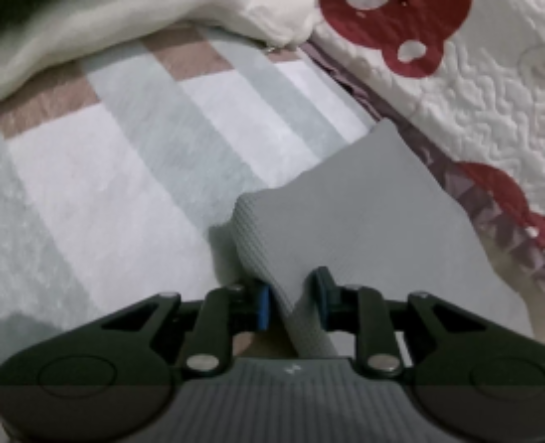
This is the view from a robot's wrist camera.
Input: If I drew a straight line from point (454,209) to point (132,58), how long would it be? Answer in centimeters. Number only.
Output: 35.9
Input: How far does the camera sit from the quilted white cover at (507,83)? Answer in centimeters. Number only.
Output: 26.7
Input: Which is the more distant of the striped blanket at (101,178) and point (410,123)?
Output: point (410,123)
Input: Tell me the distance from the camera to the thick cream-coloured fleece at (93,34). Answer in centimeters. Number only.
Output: 13.5
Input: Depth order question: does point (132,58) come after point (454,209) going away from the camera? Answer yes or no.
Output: No
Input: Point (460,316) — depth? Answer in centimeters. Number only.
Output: 7.8
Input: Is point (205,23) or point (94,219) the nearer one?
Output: point (94,219)
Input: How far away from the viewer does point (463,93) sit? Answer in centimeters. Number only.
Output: 30.6
